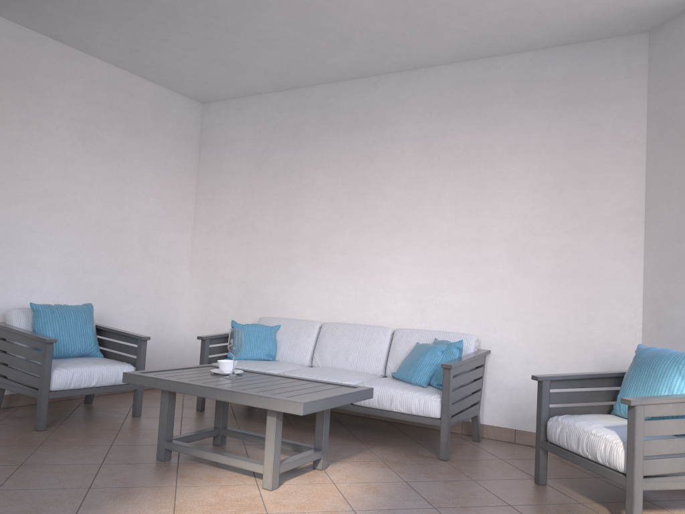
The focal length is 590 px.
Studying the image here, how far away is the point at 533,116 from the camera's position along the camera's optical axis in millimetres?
4403

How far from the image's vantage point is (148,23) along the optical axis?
4.36 m

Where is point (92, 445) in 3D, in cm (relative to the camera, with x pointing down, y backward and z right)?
(114, -358, -151)

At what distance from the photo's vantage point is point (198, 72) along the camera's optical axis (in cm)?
529

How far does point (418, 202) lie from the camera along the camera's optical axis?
482 cm

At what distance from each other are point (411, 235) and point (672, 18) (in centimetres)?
232

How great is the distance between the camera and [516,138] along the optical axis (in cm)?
446

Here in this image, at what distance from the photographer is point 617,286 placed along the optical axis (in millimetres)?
4011

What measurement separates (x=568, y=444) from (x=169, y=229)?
13.6 ft

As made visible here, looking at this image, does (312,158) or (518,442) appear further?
(312,158)

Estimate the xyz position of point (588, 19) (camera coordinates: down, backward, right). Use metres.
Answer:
(-1.57, -3.93, 1.63)

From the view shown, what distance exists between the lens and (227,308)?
5.76 m

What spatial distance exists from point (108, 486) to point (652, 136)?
3872 millimetres

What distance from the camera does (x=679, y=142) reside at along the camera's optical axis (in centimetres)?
372

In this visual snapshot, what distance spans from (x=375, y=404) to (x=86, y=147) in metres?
3.24

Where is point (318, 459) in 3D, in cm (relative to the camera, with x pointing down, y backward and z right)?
(114, -335, -14)

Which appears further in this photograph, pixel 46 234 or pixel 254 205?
pixel 254 205

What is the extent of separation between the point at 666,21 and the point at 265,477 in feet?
12.4

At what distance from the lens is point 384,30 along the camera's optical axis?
4.26 m

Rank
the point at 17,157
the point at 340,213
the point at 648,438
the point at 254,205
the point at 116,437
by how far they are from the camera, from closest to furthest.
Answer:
the point at 648,438, the point at 116,437, the point at 17,157, the point at 340,213, the point at 254,205

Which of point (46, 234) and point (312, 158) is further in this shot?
point (312, 158)

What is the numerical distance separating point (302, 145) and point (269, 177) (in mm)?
454

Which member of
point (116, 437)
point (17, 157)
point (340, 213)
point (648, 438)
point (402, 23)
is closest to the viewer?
point (648, 438)
